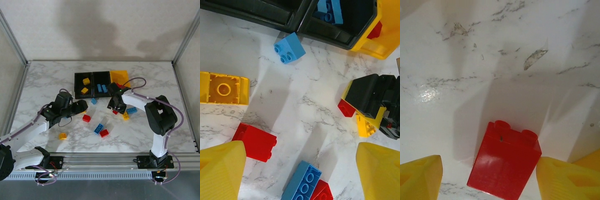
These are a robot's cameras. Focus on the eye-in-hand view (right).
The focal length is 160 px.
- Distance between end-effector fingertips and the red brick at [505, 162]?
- The red brick at [505, 162] is 0.4 inches away.
